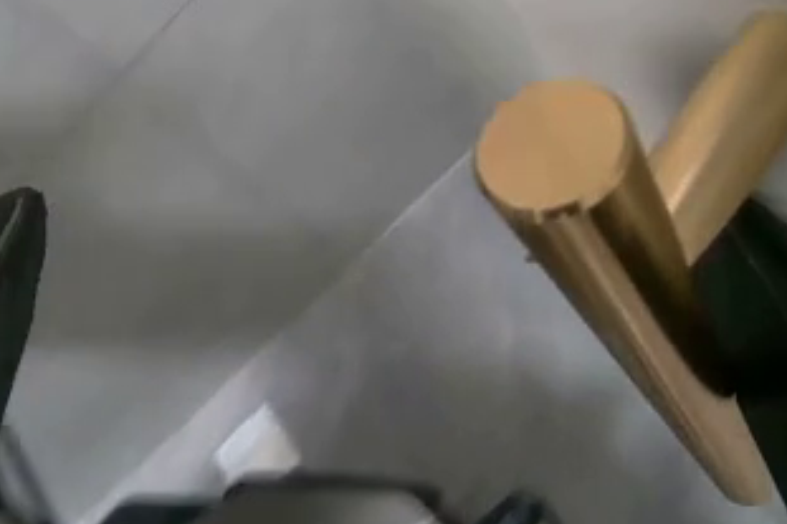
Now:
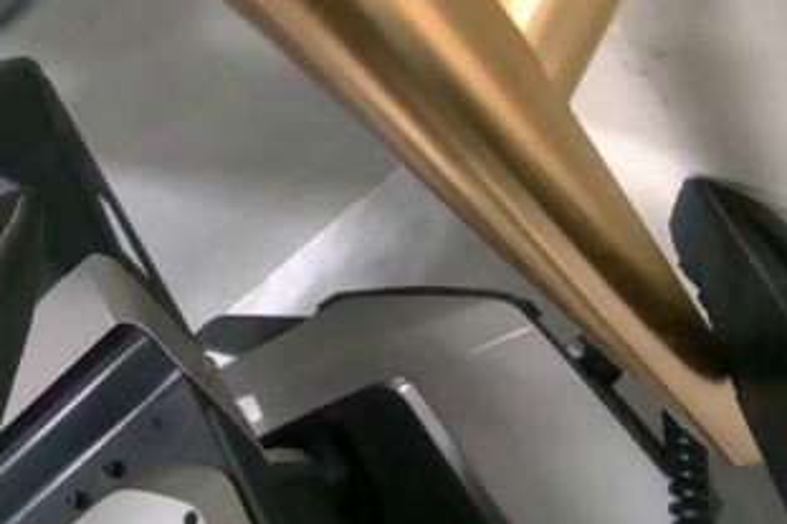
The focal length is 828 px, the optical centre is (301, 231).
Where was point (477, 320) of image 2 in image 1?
[380, 513]
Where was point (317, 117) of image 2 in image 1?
[221, 276]
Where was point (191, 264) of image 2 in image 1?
[103, 421]
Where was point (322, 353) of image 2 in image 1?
out of view
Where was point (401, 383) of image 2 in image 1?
out of view
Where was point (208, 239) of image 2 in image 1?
[120, 396]
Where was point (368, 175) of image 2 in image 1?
[276, 322]
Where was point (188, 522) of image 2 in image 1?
out of view
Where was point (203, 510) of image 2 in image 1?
out of view
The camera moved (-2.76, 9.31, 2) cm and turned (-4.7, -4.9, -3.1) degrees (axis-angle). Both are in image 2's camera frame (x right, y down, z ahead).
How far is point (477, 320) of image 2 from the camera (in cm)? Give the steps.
Match in image 1: (380, 513)
Lens distortion: small
Corrected for the turn = (380, 513) rotated by (4.7, 4.9, 3.1) degrees = (436, 447)
Shift in y = 447 - 320 = 127 px
Pixels from centre = 447 - 231 = 216 px
Depth = (focal length × move down - pixels from centre × move ahead) / shift = (828 × 9.31 - 216 × 2) / 127 = (7708.68 - 432) / 127 = 7276.68 / 127 = 57.3 cm
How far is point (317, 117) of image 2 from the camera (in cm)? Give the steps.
Match in image 1: (221, 276)
Lens distortion: small
Corrected for the turn = (221, 276) rotated by (4.7, 4.9, 3.1) degrees = (292, 206)
Shift in y = 206 - 117 = 89 px
Pixels from centre = 206 - 231 = -25 px
Depth = (focal length × move down - pixels from centre × move ahead) / shift = (828 × 9.31 - (-25) × 2) / 89 = (7708.68 - (-50)) / 89 = 7758.68 / 89 = 87.2 cm
